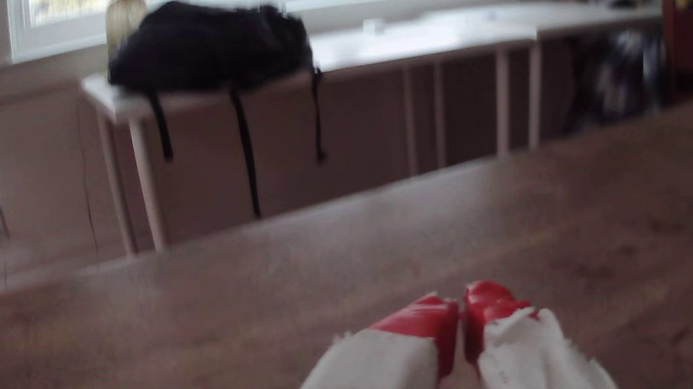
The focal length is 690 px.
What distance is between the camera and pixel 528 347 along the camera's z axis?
8.6 cm

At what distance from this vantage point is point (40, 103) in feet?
7.46

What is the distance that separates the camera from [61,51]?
7.387ft

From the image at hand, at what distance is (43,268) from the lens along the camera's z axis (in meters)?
2.44

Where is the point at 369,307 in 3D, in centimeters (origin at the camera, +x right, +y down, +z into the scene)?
(1.6, 8.2, 48.9)

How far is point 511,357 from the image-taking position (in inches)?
3.39

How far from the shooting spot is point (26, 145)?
229.2cm

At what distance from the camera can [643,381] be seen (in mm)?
368

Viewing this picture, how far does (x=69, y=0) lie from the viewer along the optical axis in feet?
7.28

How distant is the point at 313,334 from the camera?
0.46m

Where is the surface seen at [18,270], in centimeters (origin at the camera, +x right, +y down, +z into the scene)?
(-132.9, 31.9, 239.5)

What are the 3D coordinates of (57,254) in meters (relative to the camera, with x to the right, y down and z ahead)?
(-1.157, 0.250, 2.457)
